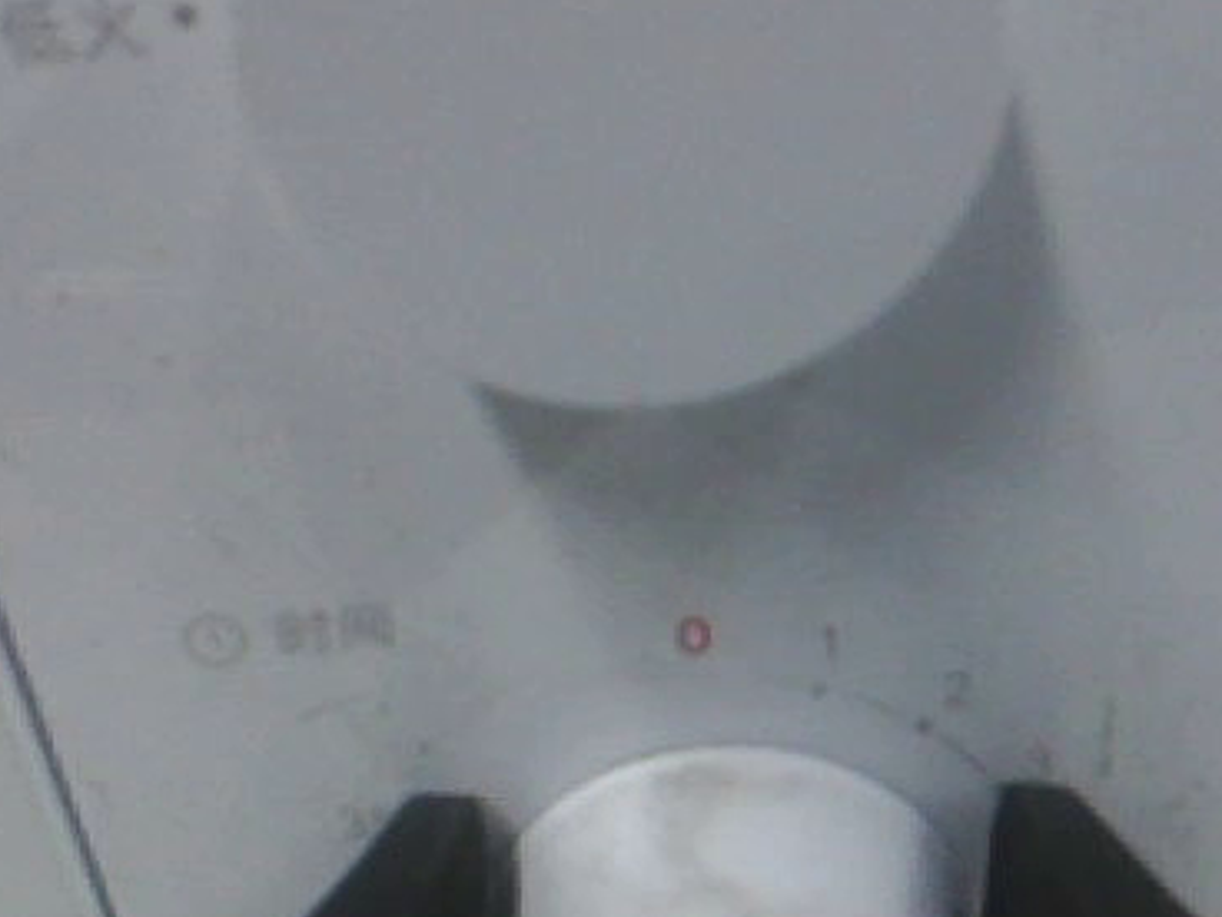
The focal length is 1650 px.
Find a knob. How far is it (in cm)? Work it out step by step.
Location: (622, 51)
Opposite edges: (240, 76), (1011, 76)
Apparent size = 1011 - 240 = 771 px
Actual size: about 3.7 cm
Distance = focal length * actual size / apparent size = 1650 * 3.7 / 771 = 7.9 cm
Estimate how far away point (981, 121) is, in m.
0.083
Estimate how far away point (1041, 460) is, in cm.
10.9
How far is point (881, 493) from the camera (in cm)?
10.9
